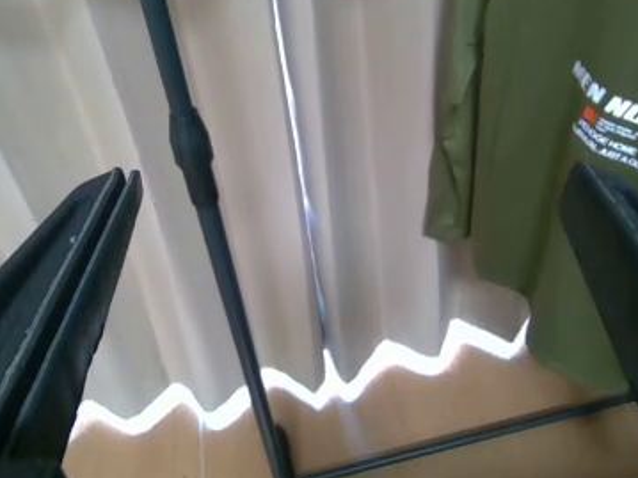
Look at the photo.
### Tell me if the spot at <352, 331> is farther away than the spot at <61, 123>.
Yes.

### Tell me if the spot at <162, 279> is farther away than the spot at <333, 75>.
Yes.

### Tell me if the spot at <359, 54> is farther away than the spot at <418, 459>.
No.

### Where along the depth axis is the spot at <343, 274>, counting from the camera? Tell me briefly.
I'd estimate 35.6 inches.

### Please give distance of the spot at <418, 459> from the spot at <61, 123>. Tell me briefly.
31.8 inches

